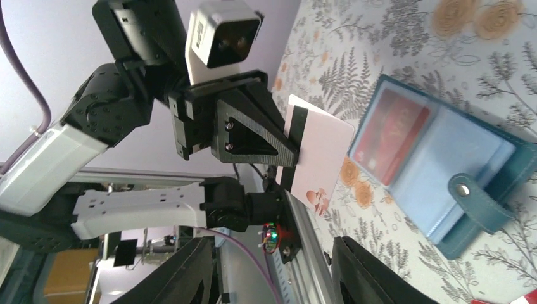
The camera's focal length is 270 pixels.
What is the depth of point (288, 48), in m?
0.569
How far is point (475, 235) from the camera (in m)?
0.201
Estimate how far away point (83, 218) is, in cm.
40.0
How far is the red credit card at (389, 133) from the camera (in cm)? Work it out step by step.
Actual size ≈ 8.4 cm
Edges: (369, 172), (408, 99)
Size in the image = sqrt((408 - 369)^2 + (172 - 99)^2) = 83 px
Depth = focal length * actual size / size in the image = 270 * 8.4 / 83 = 27.3 cm
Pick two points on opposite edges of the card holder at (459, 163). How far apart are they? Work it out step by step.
Actual size ≈ 10.0 cm
Edges: (412, 220), (463, 112)
Size in the image = sqrt((463 - 412)^2 + (220 - 112)^2) = 119 px
